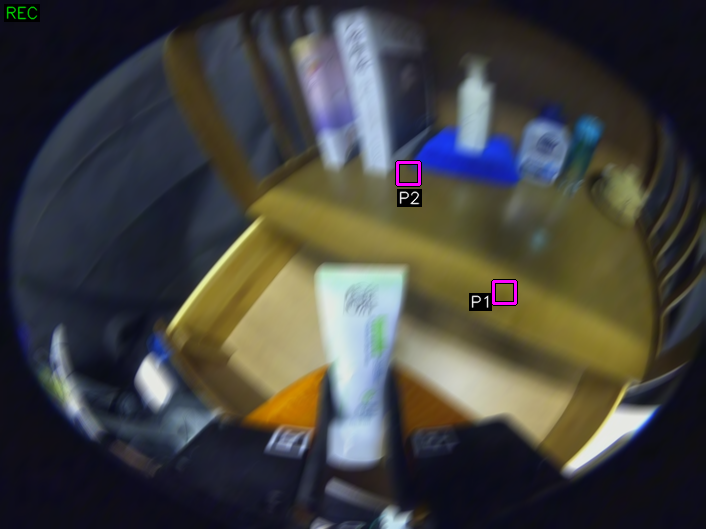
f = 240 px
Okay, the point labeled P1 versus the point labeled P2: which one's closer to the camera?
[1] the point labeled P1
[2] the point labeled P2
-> 1
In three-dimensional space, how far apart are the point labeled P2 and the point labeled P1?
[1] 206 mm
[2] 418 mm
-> 1
